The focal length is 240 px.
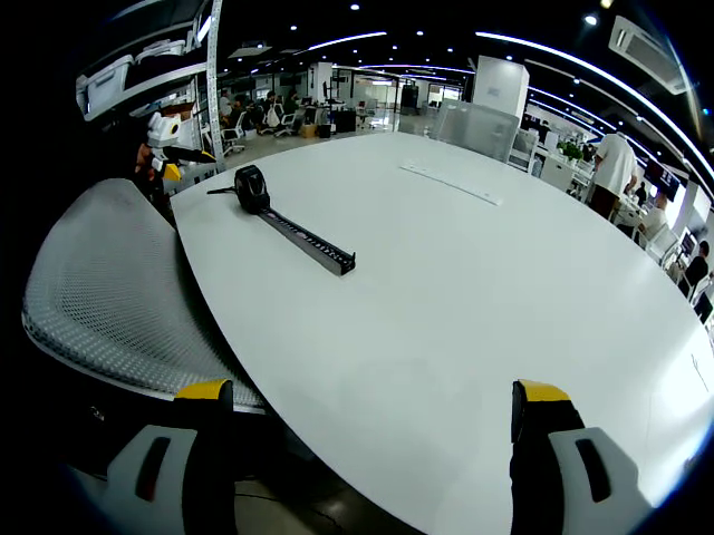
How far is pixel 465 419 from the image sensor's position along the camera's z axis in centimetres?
17.6

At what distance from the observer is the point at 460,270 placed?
32.8 cm

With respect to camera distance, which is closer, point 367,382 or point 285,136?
point 367,382

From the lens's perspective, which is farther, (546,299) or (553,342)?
(546,299)

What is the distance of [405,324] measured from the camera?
0.844ft

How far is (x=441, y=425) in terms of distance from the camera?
173mm

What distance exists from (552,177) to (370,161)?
279.4 centimetres

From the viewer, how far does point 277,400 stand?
0.184 metres

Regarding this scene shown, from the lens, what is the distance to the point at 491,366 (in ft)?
0.711

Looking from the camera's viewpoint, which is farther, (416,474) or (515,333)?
(515,333)

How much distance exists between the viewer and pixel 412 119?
4765mm

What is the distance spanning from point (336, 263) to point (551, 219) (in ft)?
2.095

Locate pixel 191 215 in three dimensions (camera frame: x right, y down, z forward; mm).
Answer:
(-416, -139, 436)

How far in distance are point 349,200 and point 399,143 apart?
0.693 meters

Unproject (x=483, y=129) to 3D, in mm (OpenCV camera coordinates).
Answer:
(603, -745, 945)

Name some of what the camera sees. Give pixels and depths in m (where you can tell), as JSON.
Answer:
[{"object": "tape measure", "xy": [251, 187], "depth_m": 0.392}, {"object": "grey mesh chair", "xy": [112, 301]}]

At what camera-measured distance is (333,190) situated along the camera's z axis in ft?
1.682

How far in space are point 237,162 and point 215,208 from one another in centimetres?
337.0
